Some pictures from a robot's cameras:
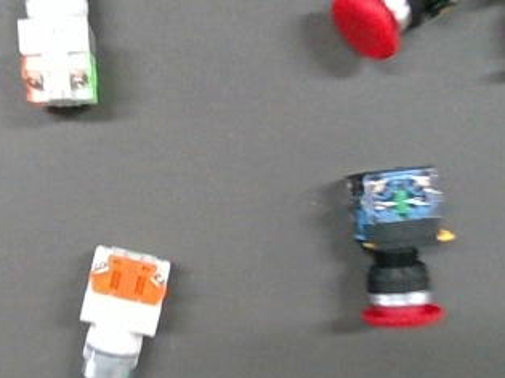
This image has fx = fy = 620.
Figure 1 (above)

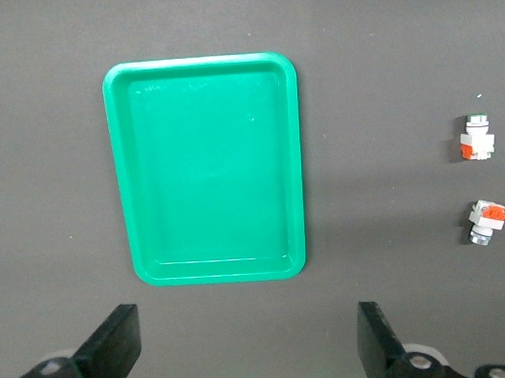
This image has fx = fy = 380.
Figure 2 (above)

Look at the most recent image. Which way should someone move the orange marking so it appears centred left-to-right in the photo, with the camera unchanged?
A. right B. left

B

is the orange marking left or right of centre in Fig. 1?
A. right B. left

B

